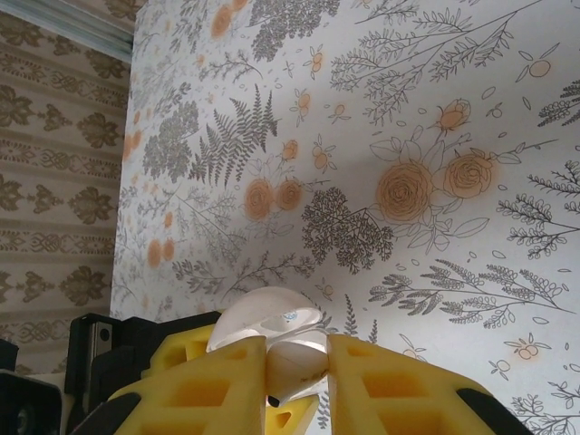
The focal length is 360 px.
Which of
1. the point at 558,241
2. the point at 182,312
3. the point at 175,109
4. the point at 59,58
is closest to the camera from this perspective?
the point at 558,241

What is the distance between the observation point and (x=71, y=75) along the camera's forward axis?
63.0 centimetres

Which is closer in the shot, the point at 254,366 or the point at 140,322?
the point at 254,366

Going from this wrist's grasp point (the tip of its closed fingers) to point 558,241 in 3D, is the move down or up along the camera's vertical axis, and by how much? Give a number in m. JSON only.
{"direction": "up", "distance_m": 0.024}

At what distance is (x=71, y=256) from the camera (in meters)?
0.602

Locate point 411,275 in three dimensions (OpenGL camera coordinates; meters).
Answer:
(0.075, -0.037, -0.224)

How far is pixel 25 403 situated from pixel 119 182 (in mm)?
632

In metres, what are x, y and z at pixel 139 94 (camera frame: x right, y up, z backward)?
(-0.253, 0.202, -0.579)

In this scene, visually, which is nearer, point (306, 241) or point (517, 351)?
point (517, 351)

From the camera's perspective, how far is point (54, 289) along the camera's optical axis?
1.902 ft

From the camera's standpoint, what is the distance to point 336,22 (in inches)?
11.52

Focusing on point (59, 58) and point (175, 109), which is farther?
point (59, 58)

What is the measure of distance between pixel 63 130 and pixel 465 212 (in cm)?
66.4

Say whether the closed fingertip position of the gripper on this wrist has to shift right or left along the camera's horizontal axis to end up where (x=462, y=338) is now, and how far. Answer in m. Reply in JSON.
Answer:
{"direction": "right", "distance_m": 0.095}

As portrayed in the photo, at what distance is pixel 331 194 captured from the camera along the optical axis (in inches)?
10.88

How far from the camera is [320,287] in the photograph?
27.3 centimetres

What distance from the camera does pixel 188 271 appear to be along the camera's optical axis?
40.9cm

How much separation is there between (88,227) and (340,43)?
0.551 m

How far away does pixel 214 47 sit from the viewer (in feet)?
1.397

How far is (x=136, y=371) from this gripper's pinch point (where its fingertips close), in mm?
88

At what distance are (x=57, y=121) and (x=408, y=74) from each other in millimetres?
614

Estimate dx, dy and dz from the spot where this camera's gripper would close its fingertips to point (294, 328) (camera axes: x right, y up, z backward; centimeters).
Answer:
(-0.1, -0.6, -4.0)

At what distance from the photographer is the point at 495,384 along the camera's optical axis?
0.185 m

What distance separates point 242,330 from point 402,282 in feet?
0.435

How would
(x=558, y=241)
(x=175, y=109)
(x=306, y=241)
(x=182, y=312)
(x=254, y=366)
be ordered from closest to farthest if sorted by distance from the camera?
(x=254, y=366)
(x=558, y=241)
(x=306, y=241)
(x=182, y=312)
(x=175, y=109)

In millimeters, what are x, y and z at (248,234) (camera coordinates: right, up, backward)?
(-42, -16, -341)

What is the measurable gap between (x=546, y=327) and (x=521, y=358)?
0.067 feet
